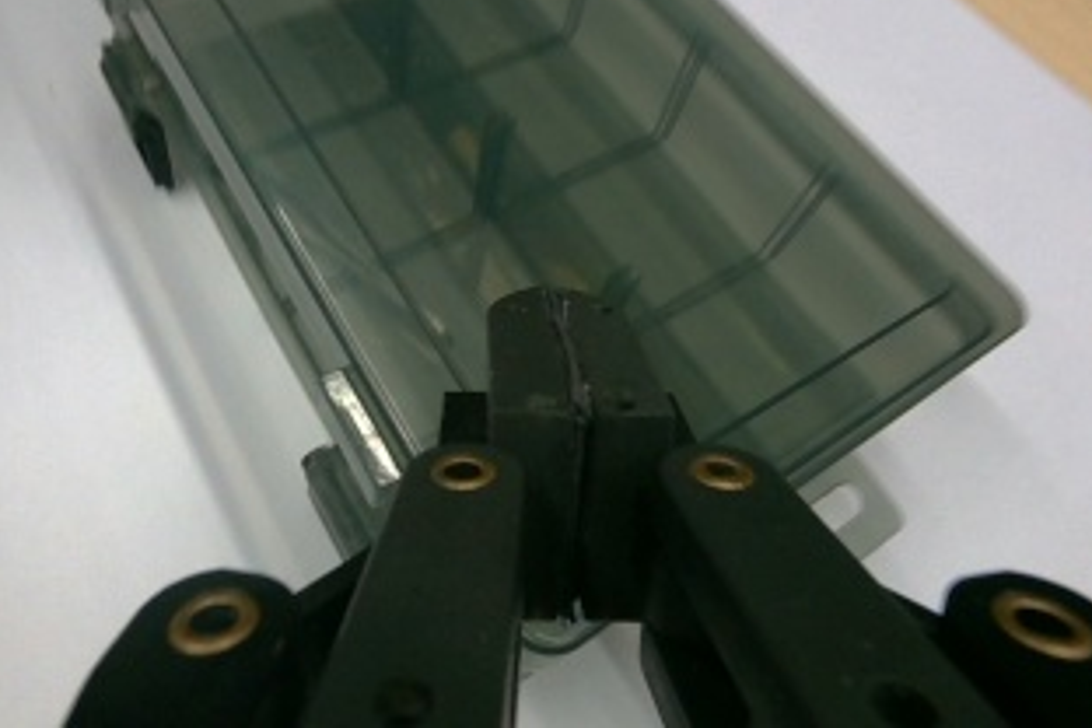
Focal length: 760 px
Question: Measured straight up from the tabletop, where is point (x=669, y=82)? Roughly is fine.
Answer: 2 centimetres

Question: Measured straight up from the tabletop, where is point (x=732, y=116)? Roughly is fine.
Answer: 3 centimetres

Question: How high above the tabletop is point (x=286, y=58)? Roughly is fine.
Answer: 0 centimetres

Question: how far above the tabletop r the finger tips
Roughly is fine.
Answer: 7 centimetres

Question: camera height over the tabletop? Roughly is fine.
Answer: 17 centimetres

